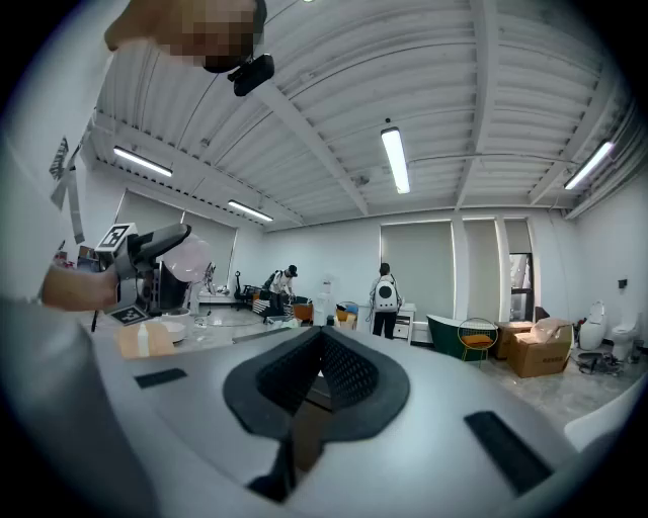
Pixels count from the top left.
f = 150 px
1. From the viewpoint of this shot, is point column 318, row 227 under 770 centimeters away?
Yep
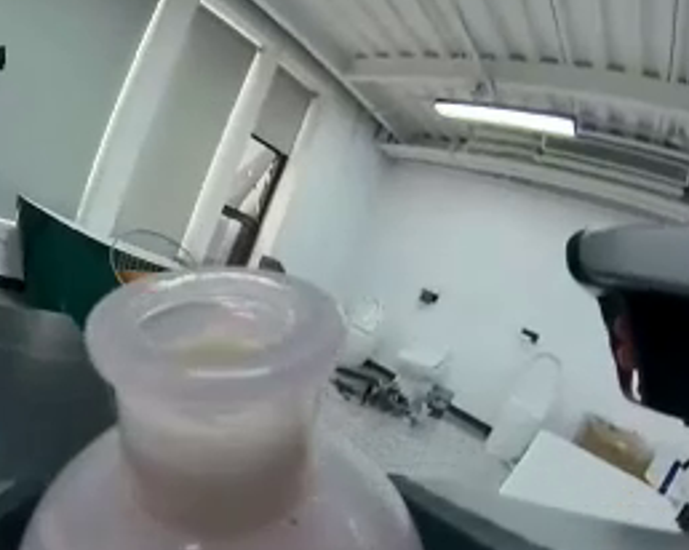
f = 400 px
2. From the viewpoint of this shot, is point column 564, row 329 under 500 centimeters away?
Yep
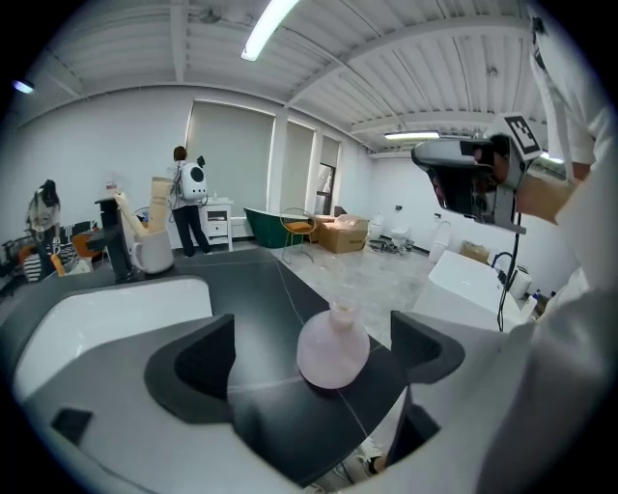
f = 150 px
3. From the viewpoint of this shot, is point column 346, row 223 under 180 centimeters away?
Nope
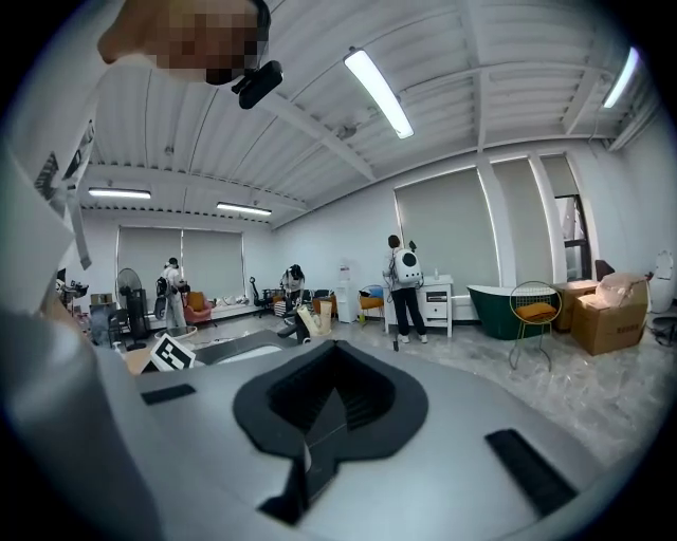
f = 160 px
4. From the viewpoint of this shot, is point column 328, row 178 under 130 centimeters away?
Nope
